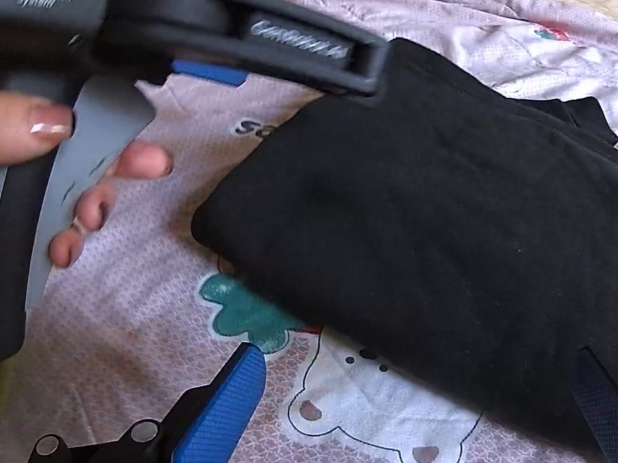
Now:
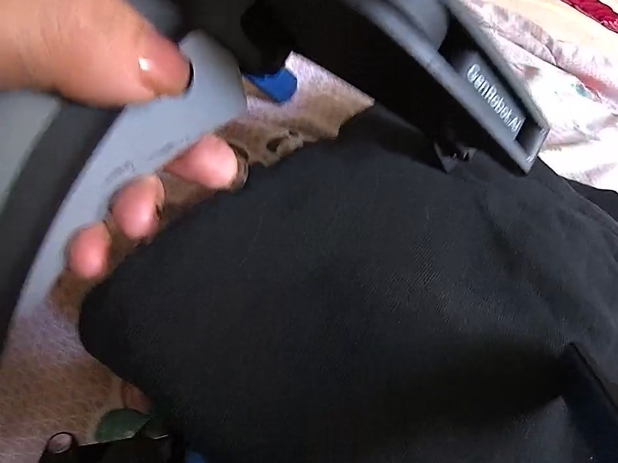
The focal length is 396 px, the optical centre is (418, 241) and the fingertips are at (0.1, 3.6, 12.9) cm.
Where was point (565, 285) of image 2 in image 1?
[496, 161]
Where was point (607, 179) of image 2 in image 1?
[562, 95]
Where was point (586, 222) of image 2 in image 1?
[520, 120]
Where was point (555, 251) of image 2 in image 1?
[488, 140]
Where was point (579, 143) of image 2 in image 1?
[538, 74]
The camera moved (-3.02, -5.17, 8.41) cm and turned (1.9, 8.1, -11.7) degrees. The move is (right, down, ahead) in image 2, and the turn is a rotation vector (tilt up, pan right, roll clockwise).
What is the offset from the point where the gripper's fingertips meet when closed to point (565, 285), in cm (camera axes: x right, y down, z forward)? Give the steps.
Same point in image 1: (496, 161)
Lens distortion: small
Corrected for the turn = (496, 161) rotated by (-1.9, -8.1, 11.7) degrees = (452, 187)
Parallax in x = 452 - 565 = -113 px
Pixels from centre = 452 - 418 = 34 px
Depth = (focal length * move right - pixels from centre * move ahead) / parallax = (396 * (-3.02) - 34 * 8.41) / (-113) = (-1195.92 - 285.94) / (-113) = -1481.86 / (-113) = 13.1 cm
Right of the camera: about 5.2 cm
Down from the camera: about 1.6 cm
From the fingertips = (right, down, depth) - fingertips = (5.2, 1.6, 13.1) - (0.1, 3.6, 12.9) = (5.1, -2.0, 0.2) cm
Between the fingers? no
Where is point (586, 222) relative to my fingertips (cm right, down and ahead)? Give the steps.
Same point in image 1: (520, 120)
Lens distortion: small
Corrected for the turn = (520, 120) rotated by (-1.9, -8.1, 11.7) degrees = (482, 154)
Parallax in x = 482 - 586 = -104 px
Pixels from centre = 482 - 418 = 64 px
Depth = (focal length * move right - pixels from centre * move ahead) / parallax = (396 * (-3.02) - 64 * 8.41) / (-104) = (-1195.92 - 538.24) / (-104) = -1734.16 / (-104) = 16.7 cm
Right of the camera: about 7.6 cm
Down from the camera: about -0.8 cm
From the fingertips = (right, down, depth) - fingertips = (7.6, -0.8, 16.7) - (0.1, 3.6, 12.9) = (7.5, -4.4, 3.8) cm
Between the fingers? no
